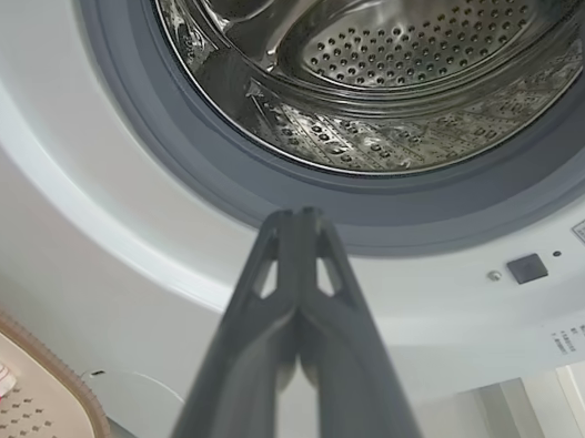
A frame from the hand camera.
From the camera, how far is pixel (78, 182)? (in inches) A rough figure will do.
16 inches.
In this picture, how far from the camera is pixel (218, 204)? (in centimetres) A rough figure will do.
40 centimetres.
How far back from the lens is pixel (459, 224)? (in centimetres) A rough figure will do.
38 centimetres.
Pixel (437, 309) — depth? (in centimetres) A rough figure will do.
43 centimetres.
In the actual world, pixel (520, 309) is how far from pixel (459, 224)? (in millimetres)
90 millimetres.
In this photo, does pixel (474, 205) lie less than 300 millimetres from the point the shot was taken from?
No.
